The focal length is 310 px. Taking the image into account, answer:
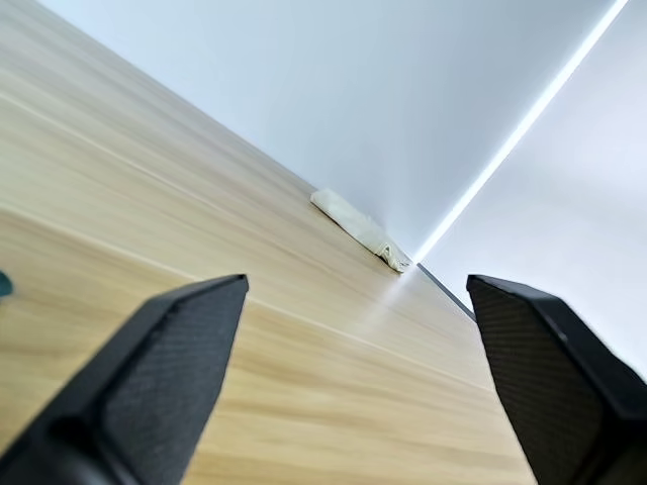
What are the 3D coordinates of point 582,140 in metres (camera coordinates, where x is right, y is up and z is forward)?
(0.640, 0.291, 0.758)

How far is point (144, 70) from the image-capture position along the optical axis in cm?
53.6

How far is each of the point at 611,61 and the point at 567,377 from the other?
111.0 cm

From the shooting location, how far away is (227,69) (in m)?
0.566

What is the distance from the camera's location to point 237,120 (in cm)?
61.8

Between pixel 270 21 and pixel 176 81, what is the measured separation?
199 millimetres

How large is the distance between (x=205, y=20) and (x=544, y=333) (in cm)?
66.8

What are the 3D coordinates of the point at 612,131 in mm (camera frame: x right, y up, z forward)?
(688, 303, 726)

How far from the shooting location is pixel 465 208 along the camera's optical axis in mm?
893

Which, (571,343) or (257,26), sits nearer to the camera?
(571,343)

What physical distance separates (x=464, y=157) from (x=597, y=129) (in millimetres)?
306

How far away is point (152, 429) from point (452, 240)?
3.063 ft

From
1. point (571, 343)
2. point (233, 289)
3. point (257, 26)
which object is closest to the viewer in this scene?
point (571, 343)

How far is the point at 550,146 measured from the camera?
31.41 inches

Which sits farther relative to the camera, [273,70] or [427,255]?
[427,255]

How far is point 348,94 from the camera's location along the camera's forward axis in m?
0.649

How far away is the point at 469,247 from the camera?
0.860 metres

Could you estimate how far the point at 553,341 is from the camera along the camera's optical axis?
0.198 ft

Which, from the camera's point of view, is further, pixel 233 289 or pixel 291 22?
pixel 291 22

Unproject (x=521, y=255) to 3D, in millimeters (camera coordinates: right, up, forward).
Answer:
(494, 8, 776)

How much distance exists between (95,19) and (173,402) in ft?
2.217

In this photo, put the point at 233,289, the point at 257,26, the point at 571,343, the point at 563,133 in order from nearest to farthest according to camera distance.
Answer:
the point at 571,343
the point at 233,289
the point at 257,26
the point at 563,133

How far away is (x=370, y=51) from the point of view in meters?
0.619
